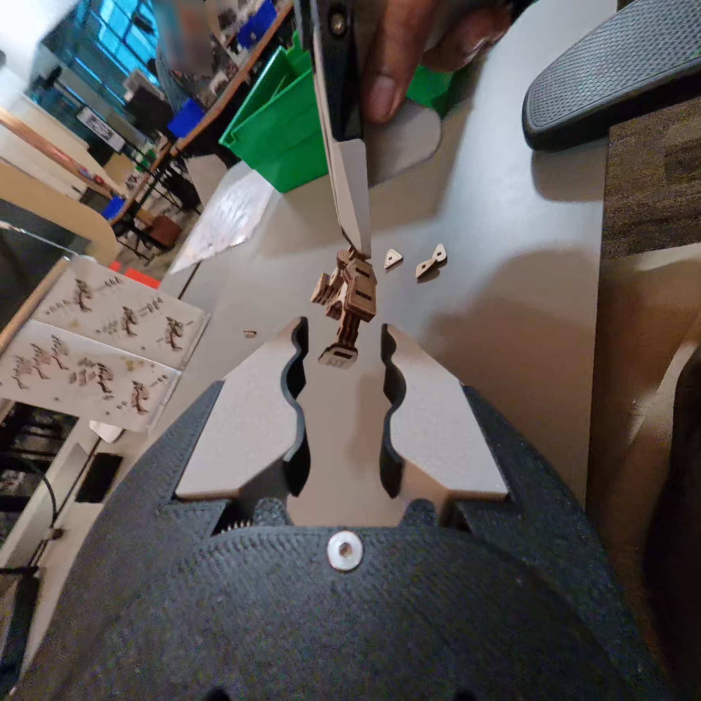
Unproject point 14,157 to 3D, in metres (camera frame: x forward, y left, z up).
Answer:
(4.010, 4.587, 2.626)

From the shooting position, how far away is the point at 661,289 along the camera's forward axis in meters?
0.180

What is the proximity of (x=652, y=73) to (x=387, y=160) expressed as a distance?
14.9 cm

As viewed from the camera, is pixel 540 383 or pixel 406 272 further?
pixel 406 272

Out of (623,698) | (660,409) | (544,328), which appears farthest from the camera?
(544,328)

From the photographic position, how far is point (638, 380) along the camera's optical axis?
0.136 meters

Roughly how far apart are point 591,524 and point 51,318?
509mm

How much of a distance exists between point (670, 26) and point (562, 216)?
106 millimetres

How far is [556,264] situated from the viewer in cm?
17.0

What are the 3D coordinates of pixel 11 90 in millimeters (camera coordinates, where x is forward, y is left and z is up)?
(3880, 4468, 3432)

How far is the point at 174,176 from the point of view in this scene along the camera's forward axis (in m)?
3.804

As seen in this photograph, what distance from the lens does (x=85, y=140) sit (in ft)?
13.180

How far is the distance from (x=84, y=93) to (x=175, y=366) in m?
6.412

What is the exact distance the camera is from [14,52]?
3.829 meters

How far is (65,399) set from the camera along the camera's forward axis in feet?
1.110

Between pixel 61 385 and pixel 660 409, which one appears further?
pixel 61 385

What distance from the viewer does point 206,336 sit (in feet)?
1.316

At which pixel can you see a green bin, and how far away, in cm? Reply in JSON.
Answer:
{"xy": [276, 140], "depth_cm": 37.0}
